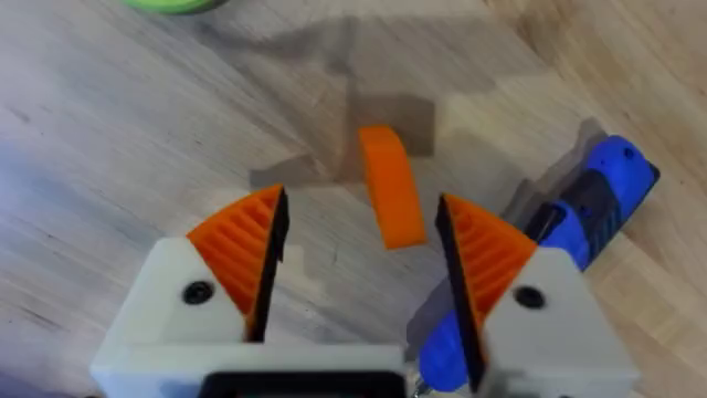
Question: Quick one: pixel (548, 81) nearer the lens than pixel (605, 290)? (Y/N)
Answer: Y

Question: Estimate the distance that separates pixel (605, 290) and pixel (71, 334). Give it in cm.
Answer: 39.3

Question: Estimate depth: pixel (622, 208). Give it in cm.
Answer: 25.0

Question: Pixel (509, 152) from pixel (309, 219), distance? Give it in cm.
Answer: 14.1

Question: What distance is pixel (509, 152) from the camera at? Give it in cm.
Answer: 27.0

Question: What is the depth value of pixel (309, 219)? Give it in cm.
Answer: 27.2

